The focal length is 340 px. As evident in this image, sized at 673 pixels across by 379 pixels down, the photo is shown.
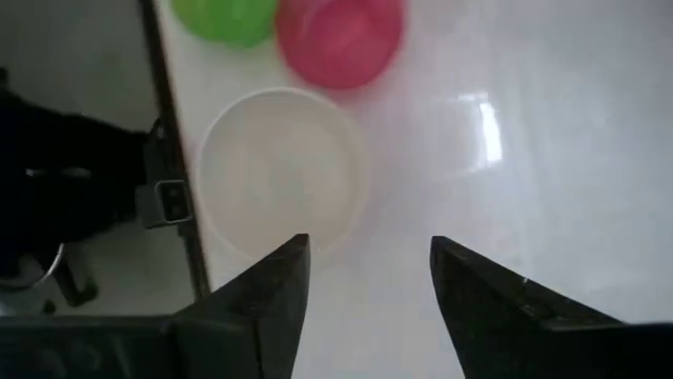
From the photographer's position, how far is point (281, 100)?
0.33 m

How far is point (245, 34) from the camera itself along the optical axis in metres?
0.32

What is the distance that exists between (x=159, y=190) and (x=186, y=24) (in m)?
0.16

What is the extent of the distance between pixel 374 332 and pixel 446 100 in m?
0.24

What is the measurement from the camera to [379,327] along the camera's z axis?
352mm

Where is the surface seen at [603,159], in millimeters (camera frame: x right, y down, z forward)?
(244, -30, 313)

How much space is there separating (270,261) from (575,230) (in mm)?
337

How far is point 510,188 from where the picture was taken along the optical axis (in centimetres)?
32.5

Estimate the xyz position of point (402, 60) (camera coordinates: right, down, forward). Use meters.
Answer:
(0.060, -0.127, 0.329)

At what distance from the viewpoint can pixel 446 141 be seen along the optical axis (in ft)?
1.08

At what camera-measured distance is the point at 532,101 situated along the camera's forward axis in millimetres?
317

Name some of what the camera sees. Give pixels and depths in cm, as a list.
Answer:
- bowl (279, 173): 34.0 cm

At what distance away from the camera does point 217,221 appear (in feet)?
1.08

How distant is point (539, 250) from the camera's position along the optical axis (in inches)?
12.81

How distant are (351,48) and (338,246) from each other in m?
0.19
